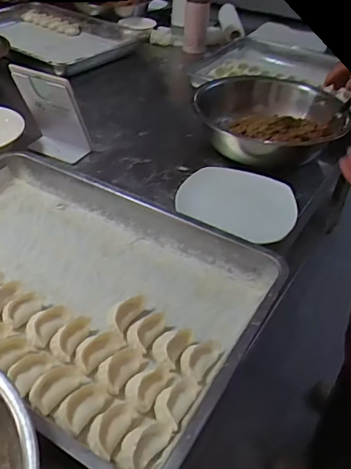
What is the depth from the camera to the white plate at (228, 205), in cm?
71.1
